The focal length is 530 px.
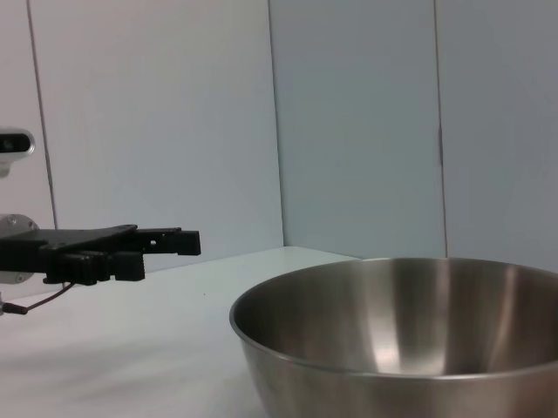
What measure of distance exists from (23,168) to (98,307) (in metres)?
0.238

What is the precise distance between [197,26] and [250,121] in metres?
0.184

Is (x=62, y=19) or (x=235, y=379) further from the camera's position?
(x=62, y=19)

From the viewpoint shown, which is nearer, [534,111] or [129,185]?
[534,111]

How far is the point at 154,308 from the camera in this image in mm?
674

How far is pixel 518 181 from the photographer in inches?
24.25

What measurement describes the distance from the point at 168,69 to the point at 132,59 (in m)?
0.059

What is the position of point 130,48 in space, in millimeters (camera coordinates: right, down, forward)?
(-242, -254, 832)

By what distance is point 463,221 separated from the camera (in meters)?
0.685

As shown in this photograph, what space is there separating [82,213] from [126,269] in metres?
0.451

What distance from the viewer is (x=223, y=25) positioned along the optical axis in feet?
3.009

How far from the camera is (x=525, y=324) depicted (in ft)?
1.173

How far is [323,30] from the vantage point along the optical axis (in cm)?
85.6

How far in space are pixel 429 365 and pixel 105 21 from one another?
0.691 meters

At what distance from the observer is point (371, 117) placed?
0.792 metres

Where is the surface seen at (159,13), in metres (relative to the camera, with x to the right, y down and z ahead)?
(-0.201, -0.316, 0.852)

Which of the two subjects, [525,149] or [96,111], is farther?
[96,111]

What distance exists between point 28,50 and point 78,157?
163 mm

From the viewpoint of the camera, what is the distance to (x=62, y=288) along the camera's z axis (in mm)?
804

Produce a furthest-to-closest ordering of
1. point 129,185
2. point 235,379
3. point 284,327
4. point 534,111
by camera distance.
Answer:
point 129,185 > point 534,111 > point 235,379 > point 284,327

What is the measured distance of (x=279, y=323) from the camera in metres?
0.372

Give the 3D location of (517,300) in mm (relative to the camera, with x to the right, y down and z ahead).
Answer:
(160, 63, 367)

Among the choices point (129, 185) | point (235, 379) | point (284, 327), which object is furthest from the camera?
point (129, 185)
